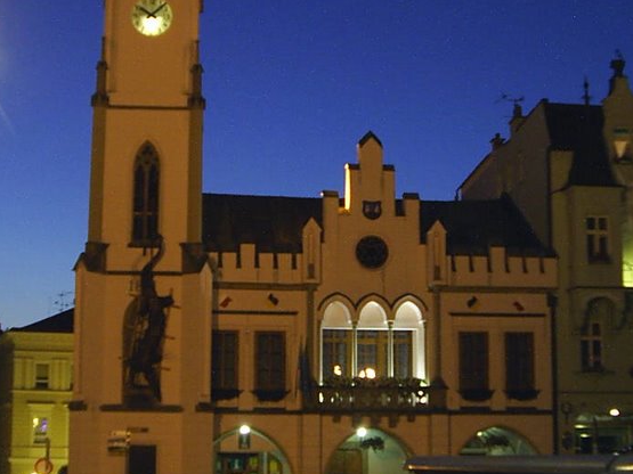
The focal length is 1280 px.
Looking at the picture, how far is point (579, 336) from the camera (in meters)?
40.6

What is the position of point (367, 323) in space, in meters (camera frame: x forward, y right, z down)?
(40.55, 1.63, 2.73)

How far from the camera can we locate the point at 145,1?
132 feet

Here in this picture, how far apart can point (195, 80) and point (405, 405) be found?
12.0 meters

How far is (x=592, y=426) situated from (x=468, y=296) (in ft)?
18.4

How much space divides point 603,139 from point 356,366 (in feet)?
36.9

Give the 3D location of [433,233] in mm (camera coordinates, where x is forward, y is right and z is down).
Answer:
(40357, 3713, -129)

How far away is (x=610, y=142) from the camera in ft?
138

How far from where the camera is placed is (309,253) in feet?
131

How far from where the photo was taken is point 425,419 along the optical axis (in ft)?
130

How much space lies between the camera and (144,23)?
132 feet

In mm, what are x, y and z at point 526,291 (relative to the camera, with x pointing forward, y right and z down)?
(40686, 6675, 1720)

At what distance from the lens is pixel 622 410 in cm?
4038

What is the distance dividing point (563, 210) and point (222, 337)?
11732 millimetres

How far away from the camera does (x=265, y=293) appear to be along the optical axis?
130 ft

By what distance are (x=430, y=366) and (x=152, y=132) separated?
37.2ft

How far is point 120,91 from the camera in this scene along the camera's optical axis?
39585 millimetres

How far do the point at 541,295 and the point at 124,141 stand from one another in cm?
1402
